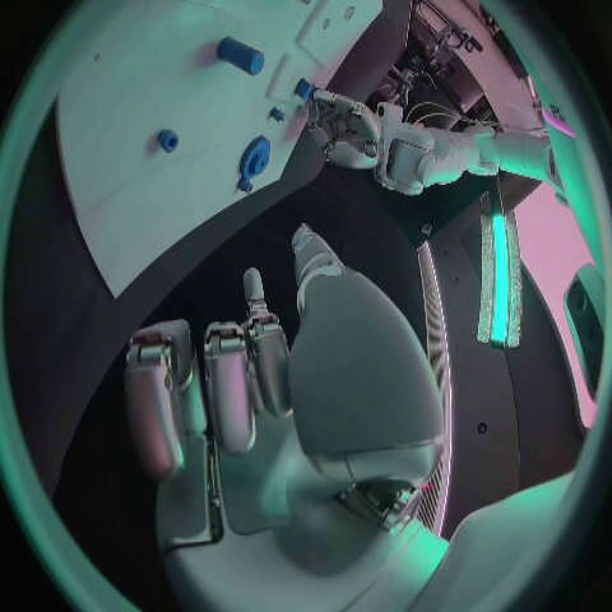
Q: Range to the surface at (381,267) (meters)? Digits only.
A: 1.46
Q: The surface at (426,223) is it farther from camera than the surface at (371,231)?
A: yep
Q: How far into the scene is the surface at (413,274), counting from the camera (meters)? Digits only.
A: 1.84
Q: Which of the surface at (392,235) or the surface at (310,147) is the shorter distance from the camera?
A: surface at (310,147)
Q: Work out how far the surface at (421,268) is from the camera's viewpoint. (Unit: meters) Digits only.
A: 2.04
